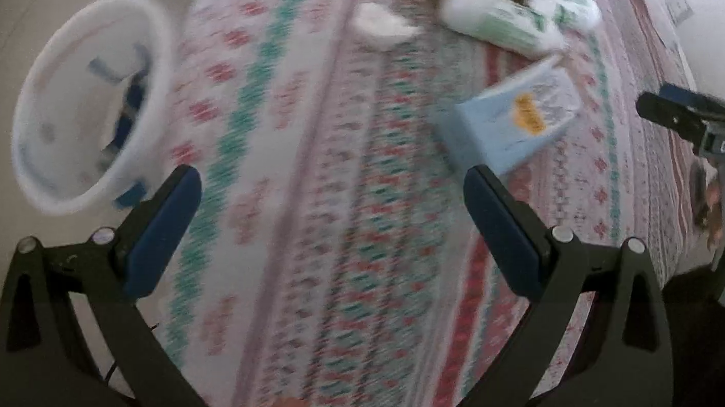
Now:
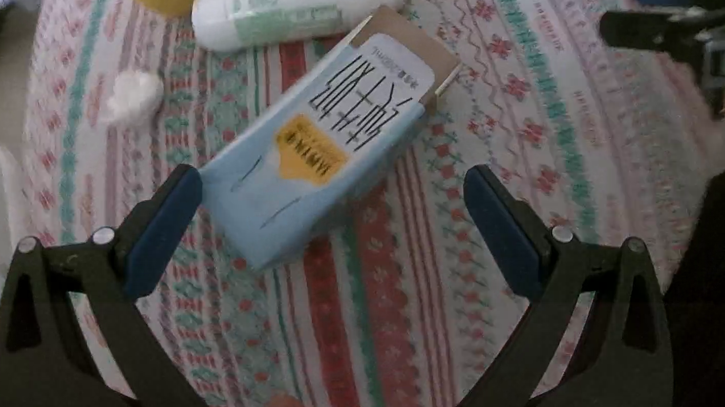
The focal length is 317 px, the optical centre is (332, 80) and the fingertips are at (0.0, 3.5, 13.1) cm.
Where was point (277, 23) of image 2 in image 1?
[502, 31]
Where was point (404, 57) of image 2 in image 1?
[571, 87]
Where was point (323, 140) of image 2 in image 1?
[537, 112]
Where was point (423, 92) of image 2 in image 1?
[576, 109]
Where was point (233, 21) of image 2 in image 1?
[486, 16]
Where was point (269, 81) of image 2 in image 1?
[478, 65]
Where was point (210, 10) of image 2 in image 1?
[475, 1]
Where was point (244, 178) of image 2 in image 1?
[495, 117]
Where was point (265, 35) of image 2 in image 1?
[490, 34]
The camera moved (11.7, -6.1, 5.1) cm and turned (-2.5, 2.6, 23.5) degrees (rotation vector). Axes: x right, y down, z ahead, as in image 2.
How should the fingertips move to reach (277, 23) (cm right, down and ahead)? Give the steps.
In image 1: (502, 31)
Lens distortion: too large to triangulate
Estimated depth ~ 15.4 cm
Right of the camera = (x - centre x) * depth / focal length = (277 - 332) * 15.4 / 317 = -2.7 cm
Down from the camera = (y - centre y) * depth / focal length = (23 - 80) * 15.4 / 317 = -2.8 cm
Offset = (right, down, depth) - fingertips = (-2.7, -2.8, 15.4) - (0.0, 3.5, 13.1) = (-2.7, -6.3, 2.3) cm
Would closing now pinch that exact spot? no
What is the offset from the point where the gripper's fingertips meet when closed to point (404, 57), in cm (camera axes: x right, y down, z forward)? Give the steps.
In image 1: (571, 87)
Lens distortion: too large to triangulate
Estimated depth ~ 13.2 cm
Right of the camera = (x - centre x) * depth / focal length = (404 - 332) * 13.2 / 317 = 3.0 cm
Down from the camera = (y - centre y) * depth / focal length = (57 - 80) * 13.2 / 317 = -1.0 cm
Offset = (right, down, depth) - fingertips = (3.0, -1.0, 13.2) - (0.0, 3.5, 13.1) = (3.0, -4.5, 0.1) cm
Would closing now pinch that exact spot? no
